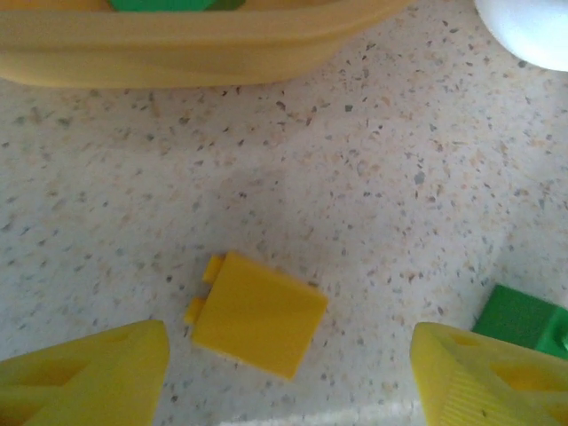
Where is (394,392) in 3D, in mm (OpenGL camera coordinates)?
(45, -73, -138)

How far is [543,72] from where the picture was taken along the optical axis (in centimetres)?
13.9

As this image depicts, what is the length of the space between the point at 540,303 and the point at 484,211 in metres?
0.039

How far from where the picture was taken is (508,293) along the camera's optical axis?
0.134 metres

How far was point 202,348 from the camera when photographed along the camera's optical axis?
13.0 cm

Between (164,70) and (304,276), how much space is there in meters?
0.084

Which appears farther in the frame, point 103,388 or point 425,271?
point 425,271

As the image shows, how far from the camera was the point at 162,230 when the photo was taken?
126 mm

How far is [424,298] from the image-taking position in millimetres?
138

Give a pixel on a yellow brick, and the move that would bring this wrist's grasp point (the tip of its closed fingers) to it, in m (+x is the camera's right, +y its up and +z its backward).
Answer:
(256, 325), offset (-0.011, -0.004, -0.025)

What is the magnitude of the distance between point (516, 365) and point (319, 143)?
0.297ft

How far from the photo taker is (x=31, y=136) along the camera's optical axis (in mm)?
120

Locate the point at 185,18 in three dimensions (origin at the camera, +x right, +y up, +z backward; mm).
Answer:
(-18, 35, -61)

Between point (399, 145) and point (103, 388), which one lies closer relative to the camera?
point (103, 388)

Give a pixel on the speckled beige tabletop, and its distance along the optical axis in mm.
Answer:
[382,151], 133 mm

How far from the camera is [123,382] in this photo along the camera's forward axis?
0.234 feet

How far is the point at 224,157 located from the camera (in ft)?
0.417

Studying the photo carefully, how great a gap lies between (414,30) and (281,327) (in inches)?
4.81
